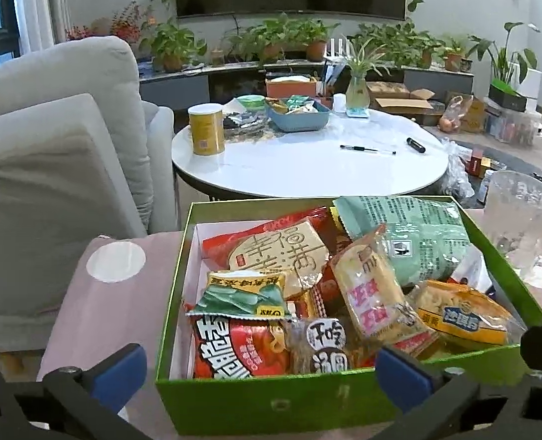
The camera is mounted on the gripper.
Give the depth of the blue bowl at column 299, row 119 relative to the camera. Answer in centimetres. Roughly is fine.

Approx. 104 centimetres

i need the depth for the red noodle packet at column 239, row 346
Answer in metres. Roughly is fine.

Approx. 0.24 metres

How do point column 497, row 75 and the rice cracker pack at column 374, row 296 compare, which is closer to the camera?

The rice cracker pack at column 374, row 296

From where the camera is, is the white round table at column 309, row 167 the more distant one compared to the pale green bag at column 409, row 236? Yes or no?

Yes

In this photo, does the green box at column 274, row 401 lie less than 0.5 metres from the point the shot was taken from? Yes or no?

Yes

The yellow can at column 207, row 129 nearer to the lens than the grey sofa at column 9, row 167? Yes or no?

No

